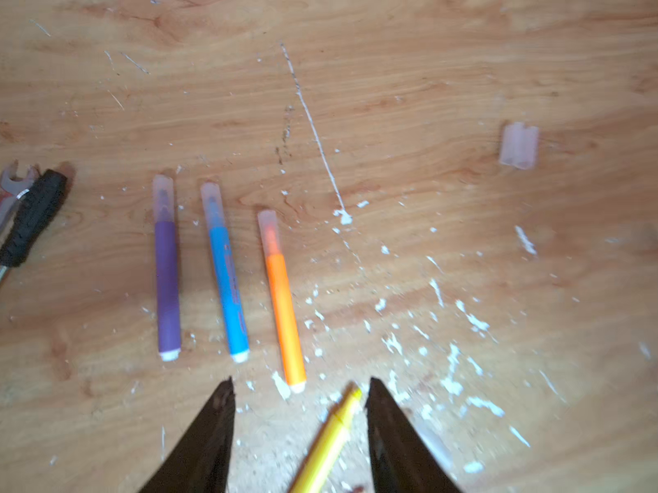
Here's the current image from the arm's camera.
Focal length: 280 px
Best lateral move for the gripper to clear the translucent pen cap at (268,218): right.
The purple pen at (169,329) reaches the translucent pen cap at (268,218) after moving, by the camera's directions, 7.1 centimetres to the right, 7.9 centimetres up and 2.8 centimetres forward.
